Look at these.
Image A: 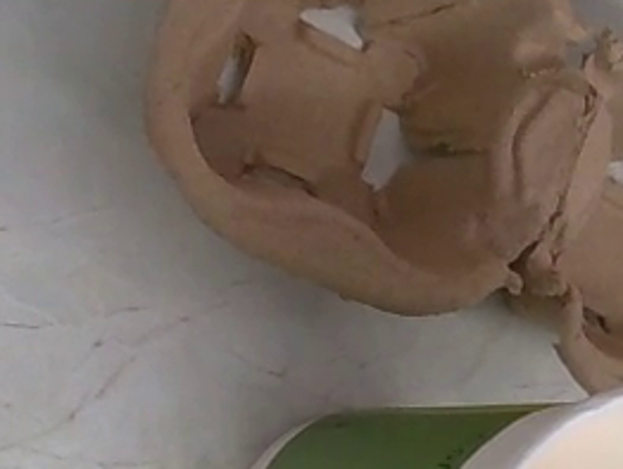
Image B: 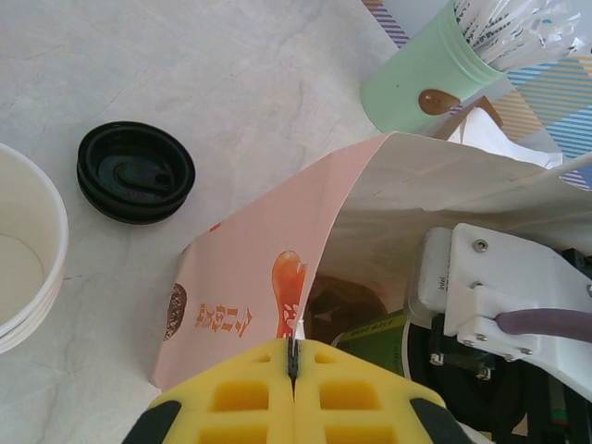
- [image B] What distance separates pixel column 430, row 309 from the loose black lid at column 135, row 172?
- 26 centimeters
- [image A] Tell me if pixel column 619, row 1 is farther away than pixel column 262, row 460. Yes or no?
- Yes
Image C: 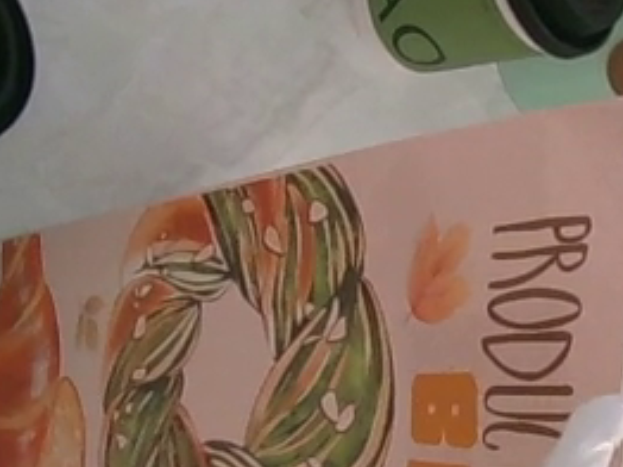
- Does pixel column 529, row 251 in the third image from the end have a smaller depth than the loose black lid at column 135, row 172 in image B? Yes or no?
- Yes
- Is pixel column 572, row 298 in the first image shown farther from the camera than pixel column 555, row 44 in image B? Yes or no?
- No
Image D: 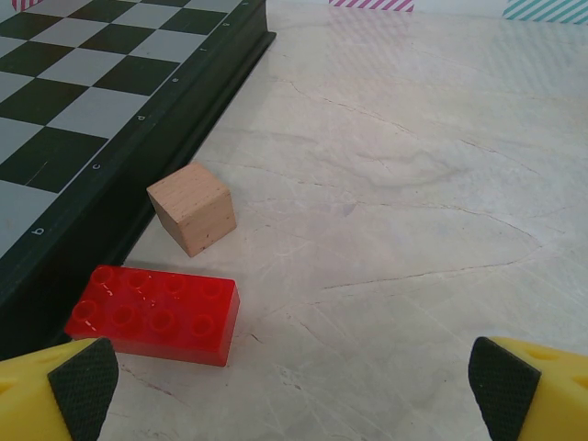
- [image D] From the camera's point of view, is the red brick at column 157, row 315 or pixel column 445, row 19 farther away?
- Pixel column 445, row 19
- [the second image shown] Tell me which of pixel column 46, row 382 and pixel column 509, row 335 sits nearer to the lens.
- Pixel column 509, row 335
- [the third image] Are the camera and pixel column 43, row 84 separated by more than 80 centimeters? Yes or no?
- No
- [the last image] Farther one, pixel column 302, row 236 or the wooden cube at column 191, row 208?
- Pixel column 302, row 236
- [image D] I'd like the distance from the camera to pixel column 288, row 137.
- 24 centimeters
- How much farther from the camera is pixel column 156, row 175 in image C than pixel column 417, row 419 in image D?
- 26 centimeters
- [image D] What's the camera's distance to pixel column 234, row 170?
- 22 centimeters
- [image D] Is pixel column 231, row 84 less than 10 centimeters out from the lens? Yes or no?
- No
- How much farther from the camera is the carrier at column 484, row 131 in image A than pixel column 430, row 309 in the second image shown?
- 10 centimeters
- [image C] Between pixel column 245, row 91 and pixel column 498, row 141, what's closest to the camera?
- Pixel column 498, row 141
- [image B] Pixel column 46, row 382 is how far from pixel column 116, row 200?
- 14 centimeters
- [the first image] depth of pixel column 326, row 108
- 26 centimeters
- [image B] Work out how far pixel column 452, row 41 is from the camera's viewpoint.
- 39 centimeters
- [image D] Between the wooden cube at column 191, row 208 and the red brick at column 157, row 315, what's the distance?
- 5 centimeters
